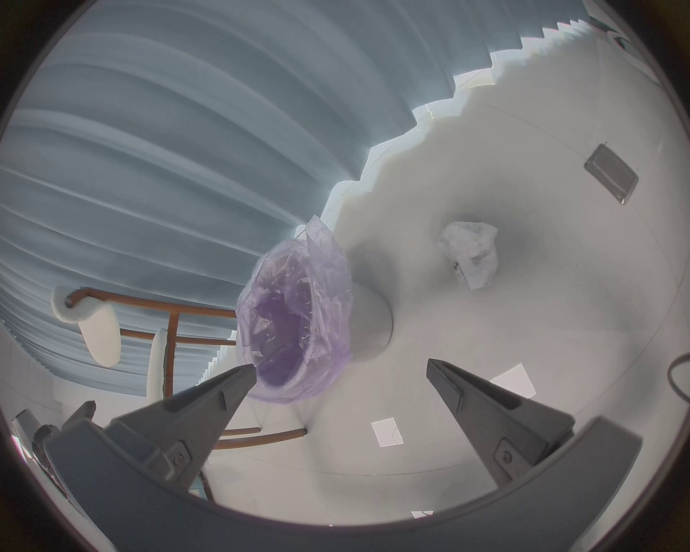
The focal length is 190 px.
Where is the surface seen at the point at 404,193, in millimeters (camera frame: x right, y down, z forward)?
(157, -212, 443)

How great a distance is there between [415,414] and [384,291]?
0.900 feet

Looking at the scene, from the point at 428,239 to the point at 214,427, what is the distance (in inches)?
16.86

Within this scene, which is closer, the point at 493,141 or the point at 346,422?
the point at 493,141

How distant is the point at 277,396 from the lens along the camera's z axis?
23.6 cm

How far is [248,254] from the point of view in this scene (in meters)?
0.701

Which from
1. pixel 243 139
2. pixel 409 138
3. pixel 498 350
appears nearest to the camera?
pixel 498 350

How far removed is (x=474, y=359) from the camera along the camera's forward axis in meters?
0.267

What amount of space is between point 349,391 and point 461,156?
0.641m

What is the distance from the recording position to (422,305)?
1.182 feet

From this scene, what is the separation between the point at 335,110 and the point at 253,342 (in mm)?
595

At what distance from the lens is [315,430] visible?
1.530 feet

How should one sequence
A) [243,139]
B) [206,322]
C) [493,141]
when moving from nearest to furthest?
1. [493,141]
2. [243,139]
3. [206,322]

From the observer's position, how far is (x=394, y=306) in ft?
1.322

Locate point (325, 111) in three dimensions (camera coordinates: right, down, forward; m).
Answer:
(-0.049, -0.424, 0.383)

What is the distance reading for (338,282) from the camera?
209mm

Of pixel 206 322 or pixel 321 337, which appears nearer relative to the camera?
pixel 321 337

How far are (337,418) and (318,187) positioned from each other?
699 mm

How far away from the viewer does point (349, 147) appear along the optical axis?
463 millimetres

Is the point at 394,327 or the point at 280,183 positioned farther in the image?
the point at 280,183

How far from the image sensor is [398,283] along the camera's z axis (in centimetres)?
40.9

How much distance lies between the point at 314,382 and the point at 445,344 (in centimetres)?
24.7

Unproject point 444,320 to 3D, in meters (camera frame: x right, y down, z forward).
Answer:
(0.191, 0.084, 0.324)
